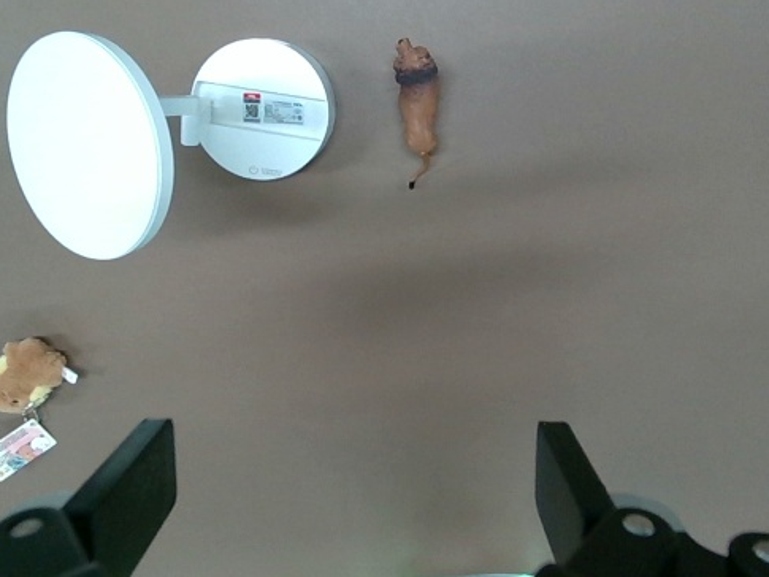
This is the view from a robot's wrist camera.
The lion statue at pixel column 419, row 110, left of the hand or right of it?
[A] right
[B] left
A
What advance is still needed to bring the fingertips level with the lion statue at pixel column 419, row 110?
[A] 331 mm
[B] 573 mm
A
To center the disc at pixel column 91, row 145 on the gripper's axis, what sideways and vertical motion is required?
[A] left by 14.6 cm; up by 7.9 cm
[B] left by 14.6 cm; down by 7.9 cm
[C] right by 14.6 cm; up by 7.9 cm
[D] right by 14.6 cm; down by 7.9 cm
A
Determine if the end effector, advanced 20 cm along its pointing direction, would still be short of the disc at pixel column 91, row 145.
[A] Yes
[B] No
B
